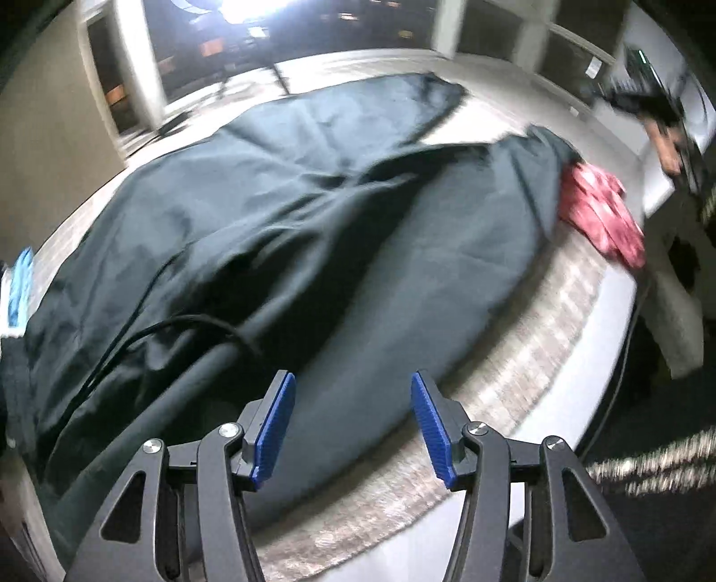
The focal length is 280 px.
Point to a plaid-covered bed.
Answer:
(555, 314)

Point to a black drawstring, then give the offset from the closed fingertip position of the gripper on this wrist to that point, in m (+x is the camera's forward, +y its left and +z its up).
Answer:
(183, 319), offset (0.026, 0.112, 0.022)

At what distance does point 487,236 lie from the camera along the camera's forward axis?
23.7cm

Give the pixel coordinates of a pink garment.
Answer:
(600, 215)

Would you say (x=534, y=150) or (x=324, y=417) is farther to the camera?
(x=534, y=150)

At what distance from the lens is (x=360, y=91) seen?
0.40m

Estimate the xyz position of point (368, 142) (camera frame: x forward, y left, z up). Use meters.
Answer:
(0.309, -0.017, 0.201)

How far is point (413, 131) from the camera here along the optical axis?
329 millimetres

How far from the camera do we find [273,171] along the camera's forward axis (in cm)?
26.9

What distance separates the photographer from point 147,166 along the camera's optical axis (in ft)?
0.82

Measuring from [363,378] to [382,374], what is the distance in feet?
0.04

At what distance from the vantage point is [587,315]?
226mm

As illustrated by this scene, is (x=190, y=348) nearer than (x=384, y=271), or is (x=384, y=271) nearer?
(x=190, y=348)

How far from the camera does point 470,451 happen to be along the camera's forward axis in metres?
0.07

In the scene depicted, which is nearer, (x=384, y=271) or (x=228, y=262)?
(x=228, y=262)

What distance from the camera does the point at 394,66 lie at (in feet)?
1.78

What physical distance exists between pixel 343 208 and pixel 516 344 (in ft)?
0.61

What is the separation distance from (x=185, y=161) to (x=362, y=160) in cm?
22.2

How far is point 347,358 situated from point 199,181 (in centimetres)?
25.0

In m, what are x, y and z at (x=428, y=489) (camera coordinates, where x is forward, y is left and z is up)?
(0.149, -0.050, -0.126)
